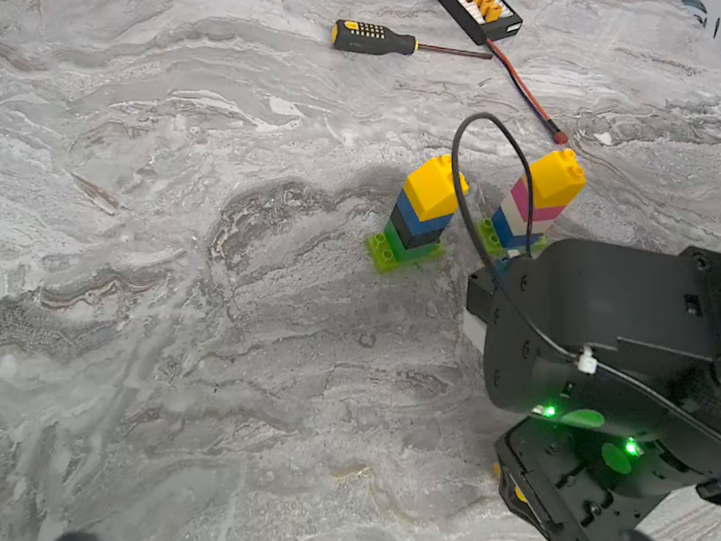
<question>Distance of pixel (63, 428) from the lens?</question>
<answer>The depth is 34.3 centimeters.</answer>
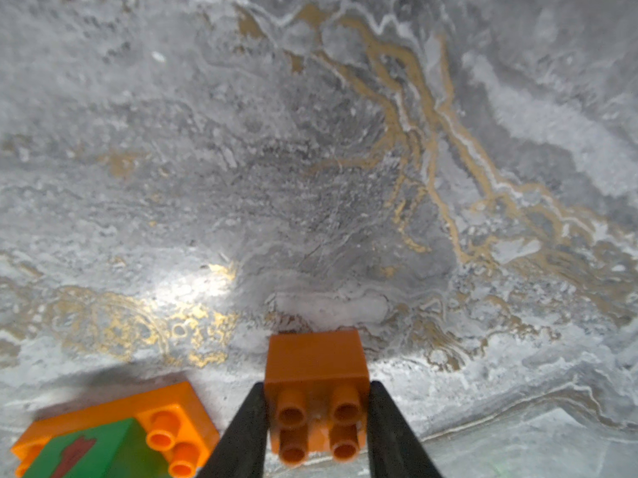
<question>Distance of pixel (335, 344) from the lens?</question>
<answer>The depth is 9.4 centimeters.</answer>
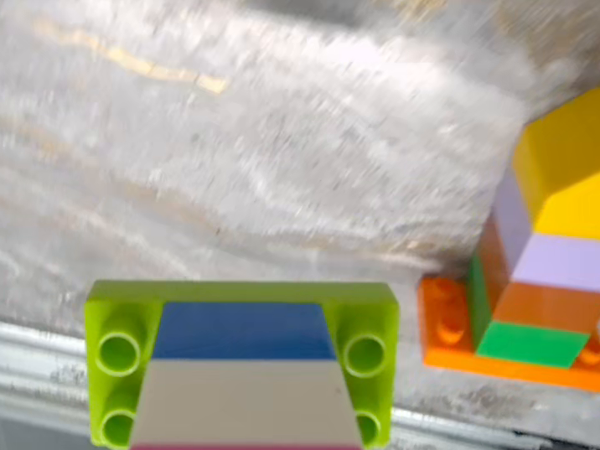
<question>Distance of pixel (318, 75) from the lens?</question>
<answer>The depth is 17.5 centimeters.</answer>
